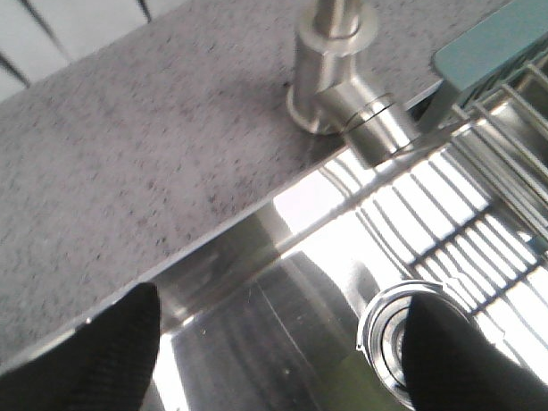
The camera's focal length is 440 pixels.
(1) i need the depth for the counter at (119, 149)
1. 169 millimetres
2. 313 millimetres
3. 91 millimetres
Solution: 2
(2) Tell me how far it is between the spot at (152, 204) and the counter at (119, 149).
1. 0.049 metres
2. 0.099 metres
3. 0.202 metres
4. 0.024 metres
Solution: 1
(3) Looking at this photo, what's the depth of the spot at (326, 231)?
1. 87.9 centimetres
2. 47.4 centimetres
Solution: 2
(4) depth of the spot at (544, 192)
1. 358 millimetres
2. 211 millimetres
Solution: 1
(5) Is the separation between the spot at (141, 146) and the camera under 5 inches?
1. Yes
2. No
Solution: 2
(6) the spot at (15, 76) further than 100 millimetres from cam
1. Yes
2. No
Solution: 1
